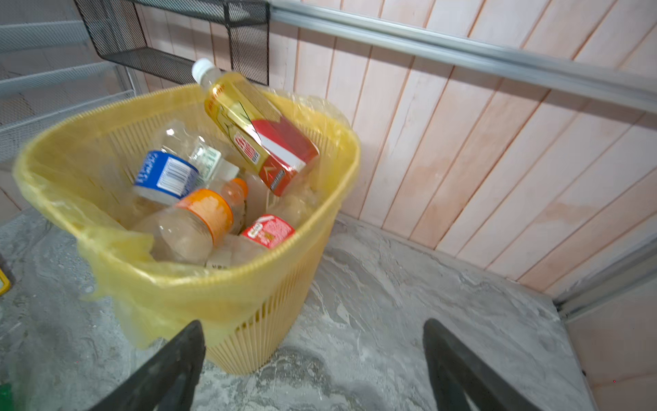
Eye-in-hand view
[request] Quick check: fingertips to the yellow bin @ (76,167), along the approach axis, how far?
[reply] roughly 143 millimetres
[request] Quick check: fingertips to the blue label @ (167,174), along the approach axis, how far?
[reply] roughly 172 millimetres
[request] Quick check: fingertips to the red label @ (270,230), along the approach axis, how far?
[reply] roughly 123 millimetres
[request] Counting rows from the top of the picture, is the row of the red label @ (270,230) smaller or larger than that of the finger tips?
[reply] smaller
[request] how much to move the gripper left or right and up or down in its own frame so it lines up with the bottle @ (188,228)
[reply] left by 110 millimetres, down by 27 millimetres
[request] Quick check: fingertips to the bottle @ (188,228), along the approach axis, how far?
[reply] roughly 115 millimetres
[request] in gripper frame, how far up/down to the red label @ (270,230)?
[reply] down by 35 millimetres
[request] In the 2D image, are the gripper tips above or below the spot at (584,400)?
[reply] above
